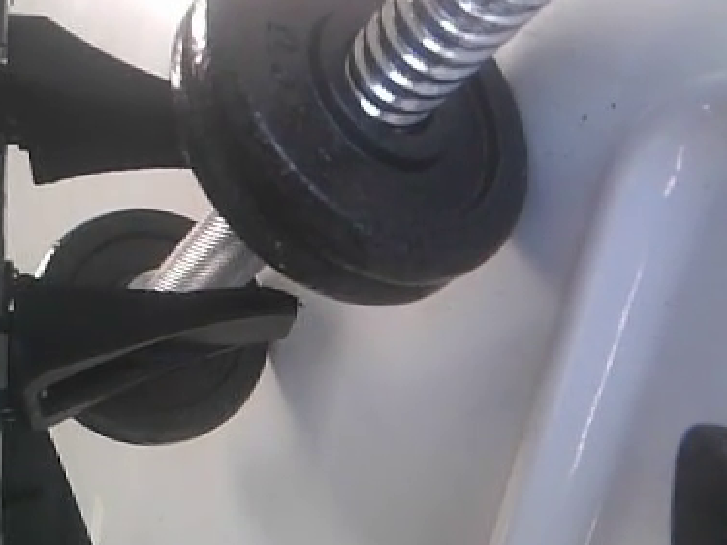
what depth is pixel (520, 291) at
26.0cm
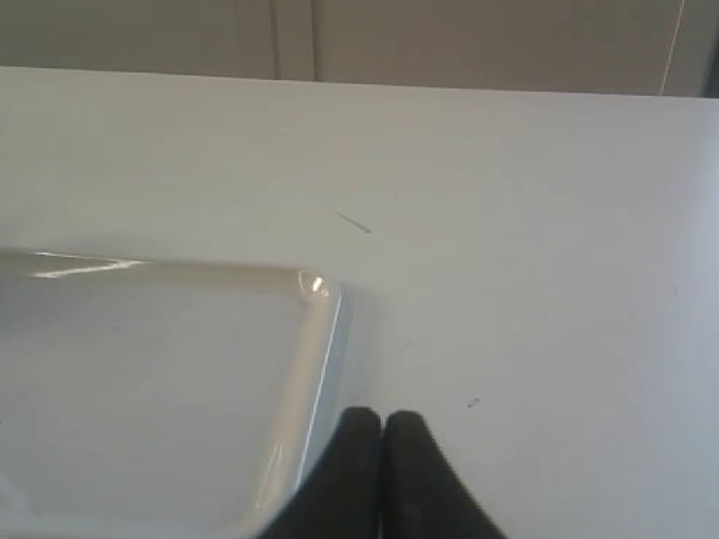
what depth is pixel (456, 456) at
32.3cm
